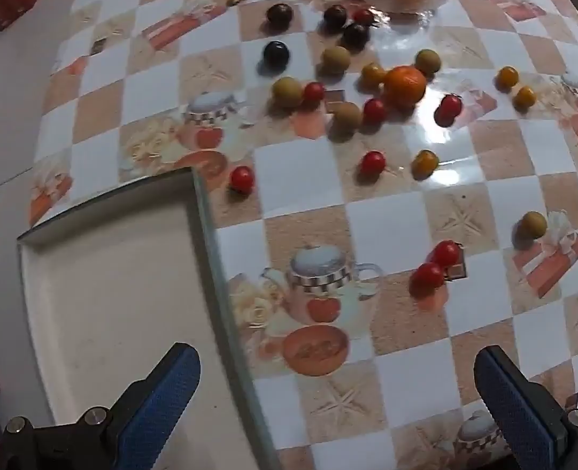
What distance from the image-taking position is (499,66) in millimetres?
274

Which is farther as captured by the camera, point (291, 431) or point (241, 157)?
point (241, 157)

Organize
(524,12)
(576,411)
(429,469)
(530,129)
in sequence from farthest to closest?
(524,12) → (530,129) → (429,469) → (576,411)

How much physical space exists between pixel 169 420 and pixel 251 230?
0.188 metres

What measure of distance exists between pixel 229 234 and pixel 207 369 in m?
0.110

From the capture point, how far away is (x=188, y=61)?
29.7 cm

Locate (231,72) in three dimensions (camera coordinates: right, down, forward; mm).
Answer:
(-60, -156, 291)

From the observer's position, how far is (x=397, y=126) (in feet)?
0.886

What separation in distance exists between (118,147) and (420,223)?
0.949 ft

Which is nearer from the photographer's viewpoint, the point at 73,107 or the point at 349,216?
the point at 349,216

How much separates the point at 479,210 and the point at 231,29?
30.7 centimetres

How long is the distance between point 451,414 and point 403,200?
189 millimetres

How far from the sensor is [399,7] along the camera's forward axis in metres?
0.267

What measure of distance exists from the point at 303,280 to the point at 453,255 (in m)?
0.119

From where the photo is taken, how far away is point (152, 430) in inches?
3.01

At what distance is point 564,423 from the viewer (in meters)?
0.049

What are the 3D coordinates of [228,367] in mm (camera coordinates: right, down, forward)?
(-50, 102, 242)

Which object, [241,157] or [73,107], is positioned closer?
[241,157]

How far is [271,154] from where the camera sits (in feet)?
0.898

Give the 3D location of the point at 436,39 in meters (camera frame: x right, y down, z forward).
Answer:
(0.149, -0.214, 0.284)

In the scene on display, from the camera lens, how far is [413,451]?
0.717ft

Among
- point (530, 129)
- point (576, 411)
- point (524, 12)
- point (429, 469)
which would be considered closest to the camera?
point (576, 411)

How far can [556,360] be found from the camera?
22.1 cm
